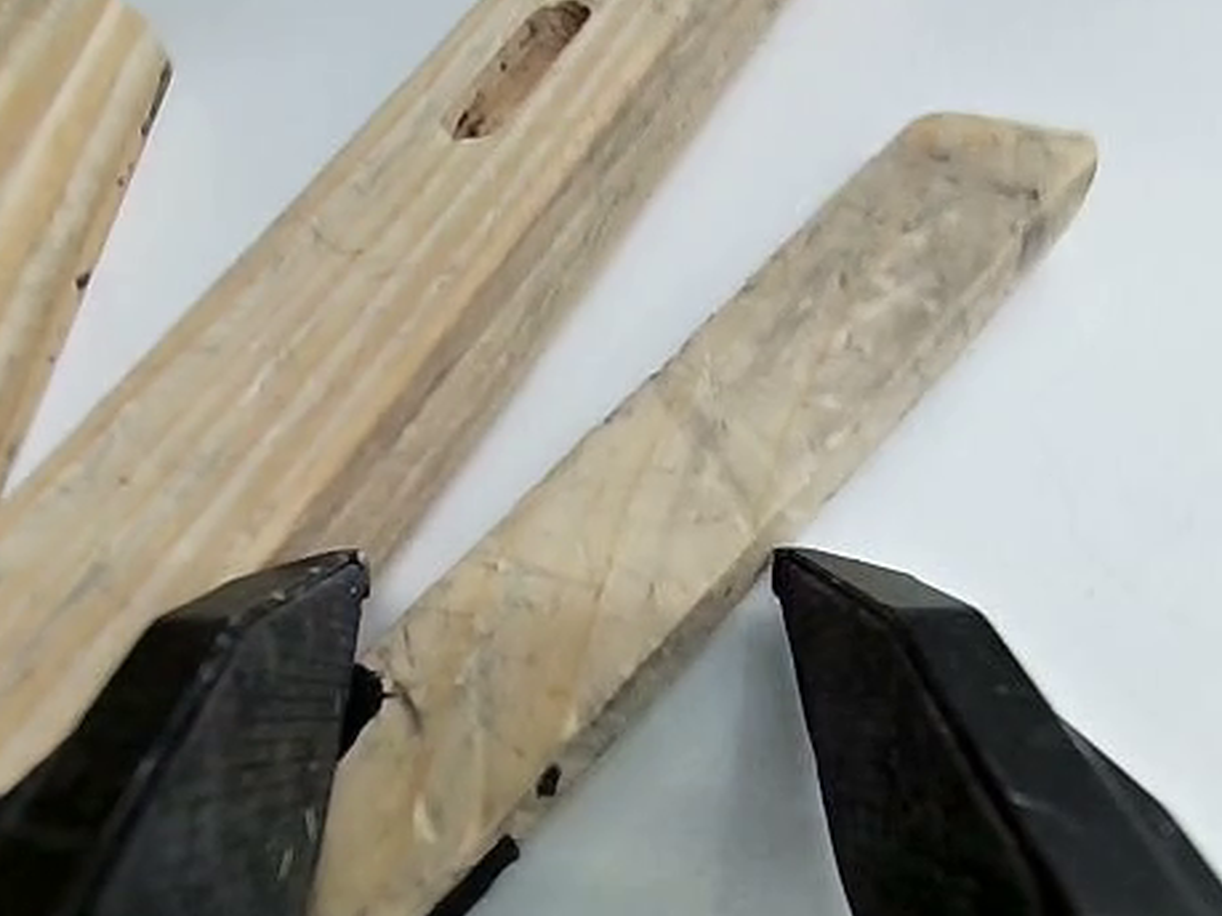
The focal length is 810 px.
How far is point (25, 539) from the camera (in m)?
0.11
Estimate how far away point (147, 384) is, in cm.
12.3
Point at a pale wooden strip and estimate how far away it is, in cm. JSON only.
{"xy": [597, 587], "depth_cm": 9.8}
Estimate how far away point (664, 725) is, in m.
0.10
